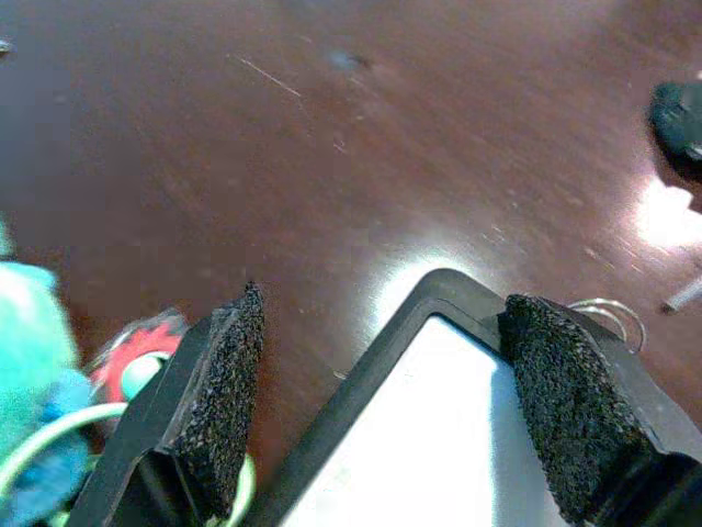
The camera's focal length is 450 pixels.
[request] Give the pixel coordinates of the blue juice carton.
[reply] I can't spot any blue juice carton.
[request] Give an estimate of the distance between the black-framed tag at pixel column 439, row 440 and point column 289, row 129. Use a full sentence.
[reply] The actual distance between the black-framed tag at pixel column 439, row 440 and point column 289, row 129 is close to 0.109 meters.
